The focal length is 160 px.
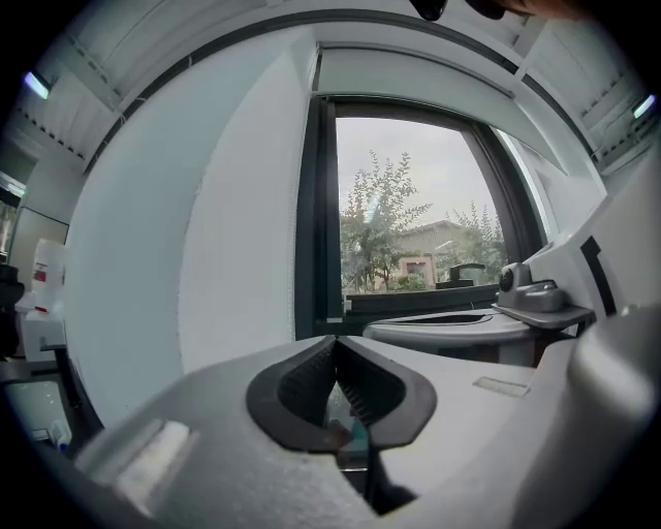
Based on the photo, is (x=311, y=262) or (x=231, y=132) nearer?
(x=231, y=132)

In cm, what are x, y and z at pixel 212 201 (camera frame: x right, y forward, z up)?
(-8.6, 9.2, 4.3)

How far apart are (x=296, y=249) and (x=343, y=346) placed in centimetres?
23.1

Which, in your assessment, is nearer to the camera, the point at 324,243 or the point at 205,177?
the point at 205,177

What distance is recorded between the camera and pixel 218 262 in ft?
0.333

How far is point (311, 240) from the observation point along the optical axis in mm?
307

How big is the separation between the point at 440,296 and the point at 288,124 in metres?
0.483

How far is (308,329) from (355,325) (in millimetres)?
102

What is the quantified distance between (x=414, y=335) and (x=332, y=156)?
46.6cm

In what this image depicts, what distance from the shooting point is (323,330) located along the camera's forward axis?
1.037 feet

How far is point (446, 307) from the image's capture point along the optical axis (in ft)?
1.008

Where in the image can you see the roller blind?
(413, 81)

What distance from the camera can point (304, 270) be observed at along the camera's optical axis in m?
0.294

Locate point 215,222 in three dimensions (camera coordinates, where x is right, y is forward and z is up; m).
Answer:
(-0.085, 0.097, 0.029)

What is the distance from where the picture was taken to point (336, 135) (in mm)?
414

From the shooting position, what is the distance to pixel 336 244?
1.127 ft

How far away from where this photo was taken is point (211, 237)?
0.307 ft

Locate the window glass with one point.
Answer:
(413,207)

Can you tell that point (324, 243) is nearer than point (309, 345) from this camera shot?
No
